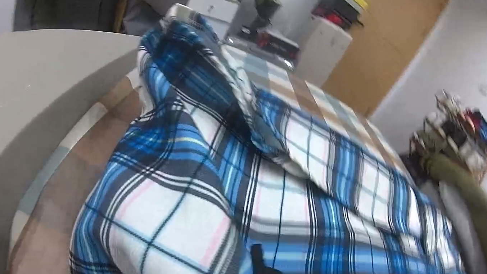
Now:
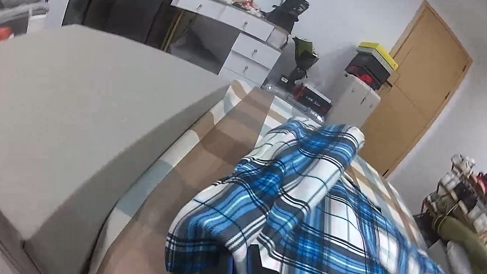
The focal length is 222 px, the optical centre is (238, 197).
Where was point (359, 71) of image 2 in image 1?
[326, 12]
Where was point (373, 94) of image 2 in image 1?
[343, 35]
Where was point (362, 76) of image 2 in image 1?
[329, 17]
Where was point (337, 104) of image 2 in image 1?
[305, 47]
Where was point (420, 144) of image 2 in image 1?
[400, 81]
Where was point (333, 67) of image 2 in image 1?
[298, 12]
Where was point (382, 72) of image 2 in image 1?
[351, 12]
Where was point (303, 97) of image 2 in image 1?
[268, 45]
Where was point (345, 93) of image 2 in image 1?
[313, 36]
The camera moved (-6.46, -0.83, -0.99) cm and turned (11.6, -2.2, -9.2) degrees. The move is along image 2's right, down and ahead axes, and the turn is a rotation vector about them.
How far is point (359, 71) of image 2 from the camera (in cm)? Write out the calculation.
In image 1: (326, 12)
Lens distortion: too large to triangulate
Depth ~ 127.8 cm
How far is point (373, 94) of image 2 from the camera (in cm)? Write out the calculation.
In image 1: (343, 35)
Lens distortion: too large to triangulate
Depth ~ 125.1 cm
